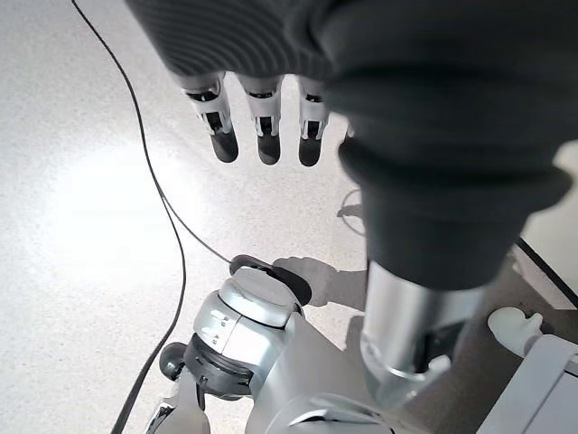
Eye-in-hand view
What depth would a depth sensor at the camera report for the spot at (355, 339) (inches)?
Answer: 26.3 inches from the camera.
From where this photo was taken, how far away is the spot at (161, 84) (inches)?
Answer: Its depth is about 24.0 inches.
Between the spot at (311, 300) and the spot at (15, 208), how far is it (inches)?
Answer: That's roughly 25.9 inches.
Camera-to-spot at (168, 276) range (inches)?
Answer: Its depth is about 24.0 inches.
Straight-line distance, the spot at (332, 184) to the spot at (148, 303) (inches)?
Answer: Straight line: 19.5 inches.
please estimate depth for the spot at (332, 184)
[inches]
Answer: It's about 26.1 inches away.
